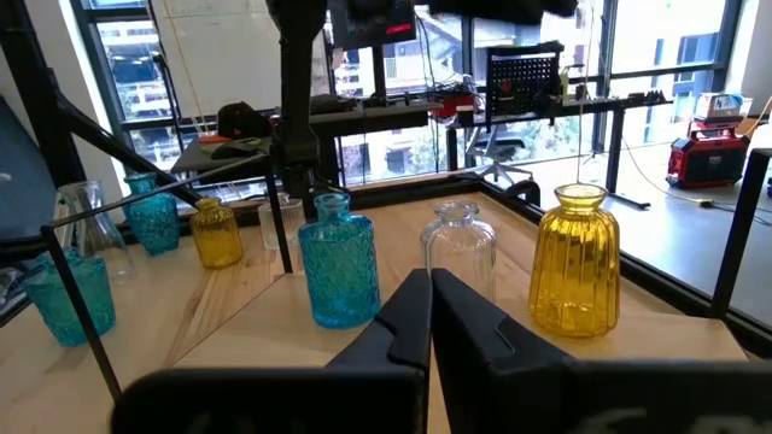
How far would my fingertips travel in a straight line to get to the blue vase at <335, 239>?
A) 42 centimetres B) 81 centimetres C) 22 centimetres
C
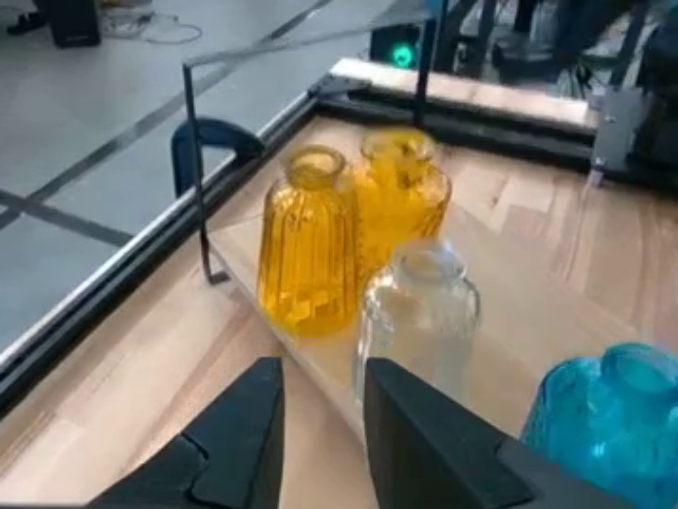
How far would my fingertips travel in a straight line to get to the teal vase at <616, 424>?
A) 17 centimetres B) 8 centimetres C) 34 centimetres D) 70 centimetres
A
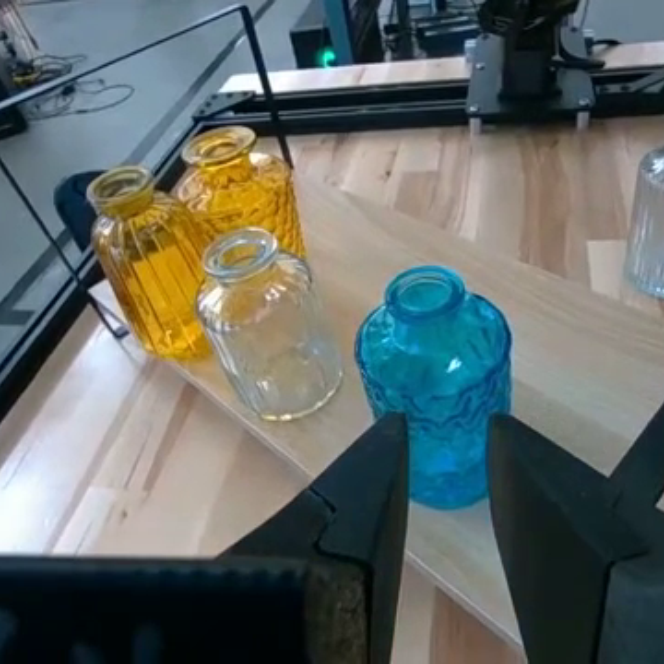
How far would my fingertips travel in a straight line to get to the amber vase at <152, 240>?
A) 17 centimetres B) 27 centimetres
B
